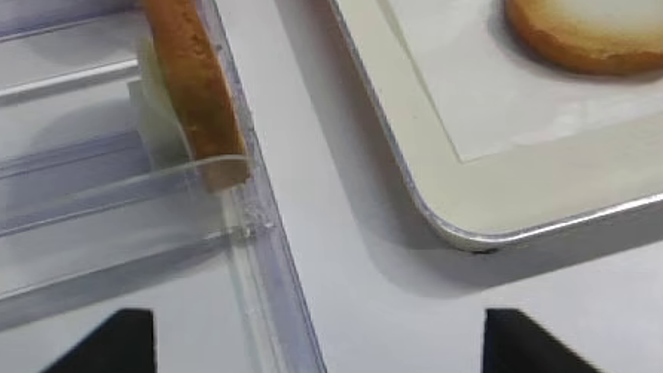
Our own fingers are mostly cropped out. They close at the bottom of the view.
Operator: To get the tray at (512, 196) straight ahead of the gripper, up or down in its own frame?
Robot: Down.
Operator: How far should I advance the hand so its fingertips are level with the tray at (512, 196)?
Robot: Approximately 18.9 cm.
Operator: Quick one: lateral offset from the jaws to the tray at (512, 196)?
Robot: 8.5 cm to the right.
